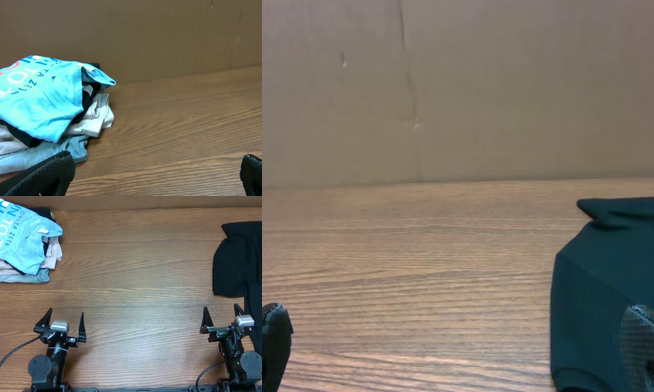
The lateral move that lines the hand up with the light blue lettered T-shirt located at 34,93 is 0.230 m to the left.
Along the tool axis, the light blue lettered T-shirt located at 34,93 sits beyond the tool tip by 0.227 m.
